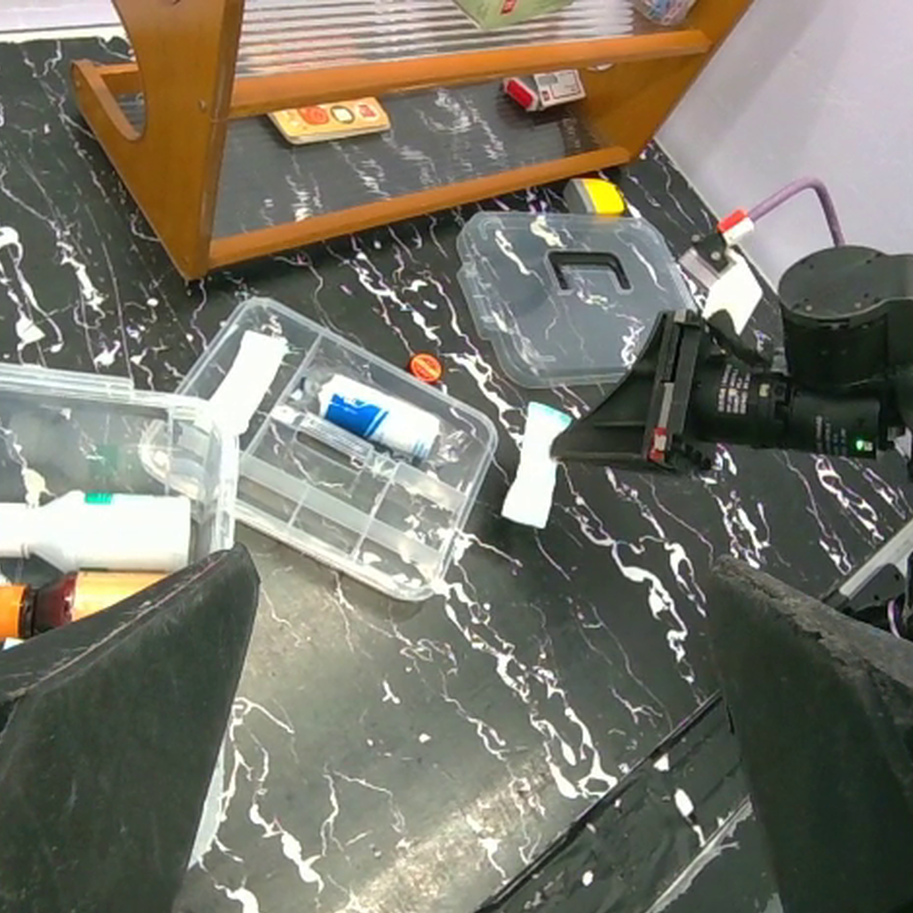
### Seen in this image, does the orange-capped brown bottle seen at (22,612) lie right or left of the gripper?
left

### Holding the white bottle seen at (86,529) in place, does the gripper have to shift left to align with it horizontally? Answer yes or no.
yes

